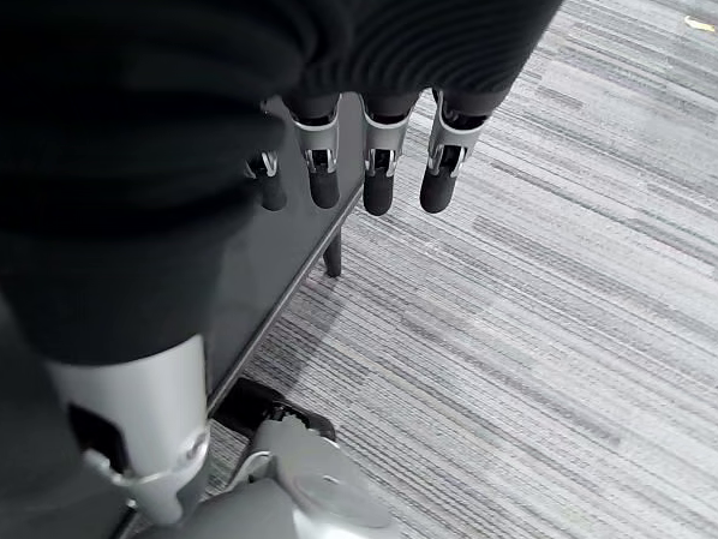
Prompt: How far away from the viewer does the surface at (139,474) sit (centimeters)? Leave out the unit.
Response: 8.8

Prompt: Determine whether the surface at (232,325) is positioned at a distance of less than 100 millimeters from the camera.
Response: No.

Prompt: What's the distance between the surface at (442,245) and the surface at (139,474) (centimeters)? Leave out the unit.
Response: 57.8

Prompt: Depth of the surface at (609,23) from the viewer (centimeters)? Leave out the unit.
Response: 81.6

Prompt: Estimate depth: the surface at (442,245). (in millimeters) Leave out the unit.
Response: 627

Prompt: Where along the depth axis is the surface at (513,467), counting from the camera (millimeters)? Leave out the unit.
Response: 499

